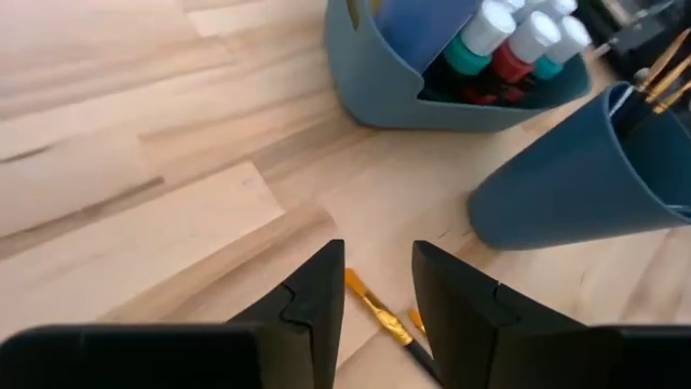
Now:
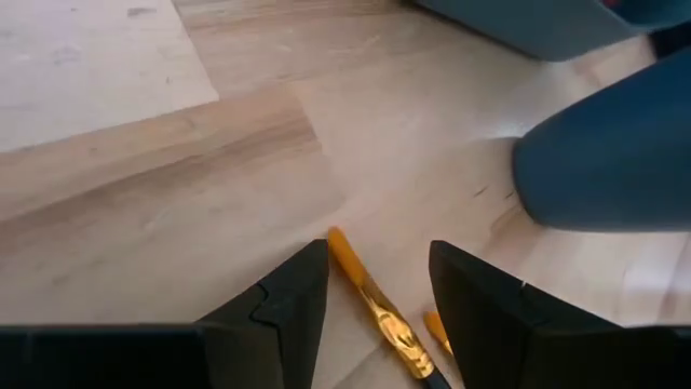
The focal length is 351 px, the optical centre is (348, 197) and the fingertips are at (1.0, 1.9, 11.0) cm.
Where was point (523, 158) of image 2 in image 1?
[476, 203]
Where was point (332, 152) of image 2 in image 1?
[344, 227]
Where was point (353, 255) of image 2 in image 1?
[359, 281]
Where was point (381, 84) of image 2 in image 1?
[371, 180]
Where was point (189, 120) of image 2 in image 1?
[272, 226]
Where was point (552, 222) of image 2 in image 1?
[502, 244]
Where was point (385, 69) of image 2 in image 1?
[372, 172]
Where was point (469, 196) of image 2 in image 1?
[436, 237]
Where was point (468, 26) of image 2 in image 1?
[426, 129]
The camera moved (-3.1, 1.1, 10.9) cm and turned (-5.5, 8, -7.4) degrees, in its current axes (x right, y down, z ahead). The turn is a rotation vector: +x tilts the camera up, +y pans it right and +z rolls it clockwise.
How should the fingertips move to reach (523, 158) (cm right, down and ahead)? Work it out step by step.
Match in image 1: (476, 203)
Lens distortion: small
Corrected for the turn = (476, 203) rotated by (5.5, -8, 7.4) degrees = (423, 182)
Disparity in x = 423 - 523 = -100 px
Pixels from centre = 423 - 348 = 75 px
Depth = (focal length * move right - pixels from centre * move ahead) / disparity = (351 * (-3.1) - 75 * 10.9) / (-100) = (-1088.1 - 817.5) / (-100) = -1905.6 / (-100) = 19.1 cm
Right of the camera = (x - centre x) * depth / focal length = (523 - 348) * 19.1 / 351 = 9.5 cm
Down from the camera = (y - centre y) * depth / focal length = (158 - 197) * 19.1 / 351 = -2.1 cm
Offset = (right, down, depth) - fingertips = (9.5, -2.1, 19.1) - (1.0, 1.9, 11.0) = (8.5, -4.0, 8.1) cm
Between the fingers? no
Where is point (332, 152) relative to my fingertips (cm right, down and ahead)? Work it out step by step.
Match in image 1: (344, 227)
Lens distortion: small
Corrected for the turn = (344, 227) rotated by (5.5, -8, 7.4) degrees = (293, 189)
Disparity in x = 293 - 332 = -39 px
Pixels from centre = 293 - 348 = -55 px
Depth = (focal length * move right - pixels from centre * move ahead) / disparity = (351 * (-3.1) - (-55) * 10.9) / (-39) = (-1088.1 - (-599.5)) / (-39) = -488.6 / (-39) = 12.5 cm
Right of the camera = (x - centre x) * depth / focal length = (332 - 348) * 12.5 / 351 = -0.6 cm
Down from the camera = (y - centre y) * depth / focal length = (152 - 197) * 12.5 / 351 = -1.6 cm
Offset = (right, down, depth) - fingertips = (-0.6, -1.6, 12.5) - (1.0, 1.9, 11.0) = (-1.6, -3.5, 1.5) cm
Between the fingers? no
